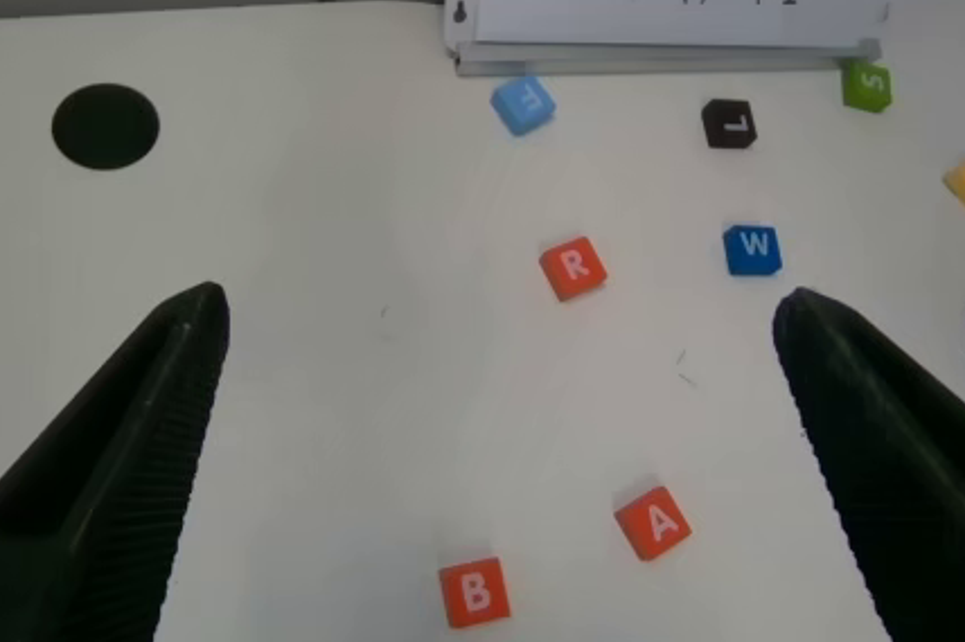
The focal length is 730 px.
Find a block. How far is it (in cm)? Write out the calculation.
Position in the image: (476, 595)
Opposite edges: (468, 565), (481, 622)
Apparent span = √((481 − 468)² + (622 − 565)²) = 58 px
True span ≈ 2.8 cm
Depth = focal length × true span ÷ apparent span = 730 × 2.8 ÷ 58 = 35.2 cm
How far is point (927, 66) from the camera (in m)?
0.57
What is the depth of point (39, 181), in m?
0.40
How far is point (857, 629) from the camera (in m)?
0.41
